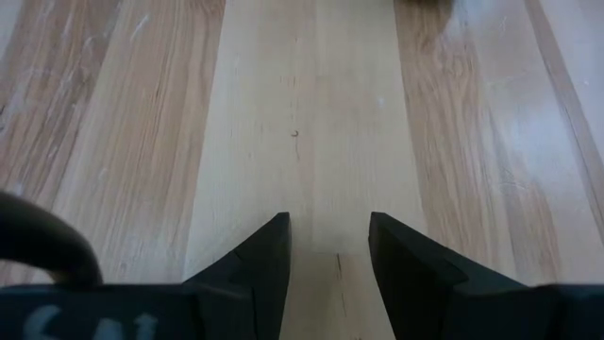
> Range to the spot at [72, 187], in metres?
0.109 metres
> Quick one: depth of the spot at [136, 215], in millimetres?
111 millimetres
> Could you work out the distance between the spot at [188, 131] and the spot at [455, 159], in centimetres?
12.1 centimetres
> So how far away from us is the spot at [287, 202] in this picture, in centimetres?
12.4 centimetres
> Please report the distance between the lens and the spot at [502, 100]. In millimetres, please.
160 millimetres
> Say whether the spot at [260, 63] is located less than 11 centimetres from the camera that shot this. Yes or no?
no
